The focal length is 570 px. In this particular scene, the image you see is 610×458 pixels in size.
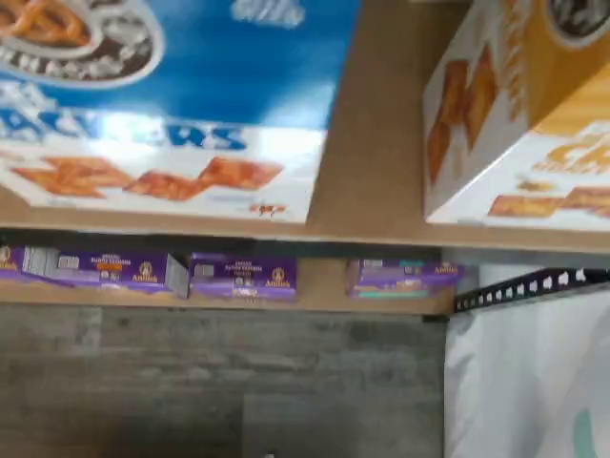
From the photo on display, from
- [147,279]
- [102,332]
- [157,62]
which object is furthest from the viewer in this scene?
[102,332]

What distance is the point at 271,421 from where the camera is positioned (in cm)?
97.6

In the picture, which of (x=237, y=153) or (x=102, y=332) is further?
(x=102, y=332)

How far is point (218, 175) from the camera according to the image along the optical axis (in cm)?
22.2

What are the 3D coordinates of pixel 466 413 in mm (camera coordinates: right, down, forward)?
(247, 280, 932)

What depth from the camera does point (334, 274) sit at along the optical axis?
0.963 metres

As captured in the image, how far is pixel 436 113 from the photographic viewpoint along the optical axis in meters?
0.286

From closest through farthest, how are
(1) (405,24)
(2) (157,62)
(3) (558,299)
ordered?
(2) (157,62)
(1) (405,24)
(3) (558,299)

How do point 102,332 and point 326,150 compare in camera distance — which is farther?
point 102,332

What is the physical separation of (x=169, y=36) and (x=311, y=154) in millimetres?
76

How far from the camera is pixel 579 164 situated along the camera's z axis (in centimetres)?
20.0

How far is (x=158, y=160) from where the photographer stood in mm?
208

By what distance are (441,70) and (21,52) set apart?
0.637ft

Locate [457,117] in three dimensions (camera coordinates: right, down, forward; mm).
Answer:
(62, -53, 250)

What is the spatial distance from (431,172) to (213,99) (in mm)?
162

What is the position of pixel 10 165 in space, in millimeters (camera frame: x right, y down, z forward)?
(-120, -29, 229)

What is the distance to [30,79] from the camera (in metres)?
0.154

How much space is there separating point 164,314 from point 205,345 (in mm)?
90

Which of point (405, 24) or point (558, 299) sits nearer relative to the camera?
point (405, 24)

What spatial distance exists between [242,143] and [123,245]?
180 mm

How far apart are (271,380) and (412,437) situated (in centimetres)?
25.8

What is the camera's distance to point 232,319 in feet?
3.296

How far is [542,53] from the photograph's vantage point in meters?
0.168
